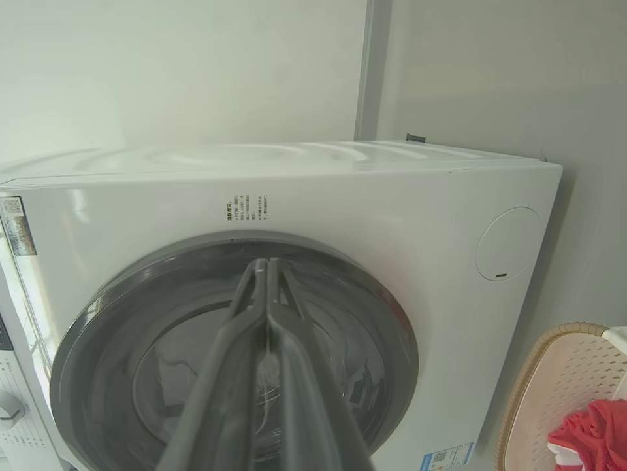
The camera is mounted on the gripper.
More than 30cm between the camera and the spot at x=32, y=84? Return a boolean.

True

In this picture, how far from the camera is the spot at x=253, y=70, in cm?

94.2

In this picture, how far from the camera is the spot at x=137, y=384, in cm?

40.1

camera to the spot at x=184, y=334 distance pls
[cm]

39.8

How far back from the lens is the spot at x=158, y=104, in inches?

35.5

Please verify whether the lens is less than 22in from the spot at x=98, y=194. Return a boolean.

True

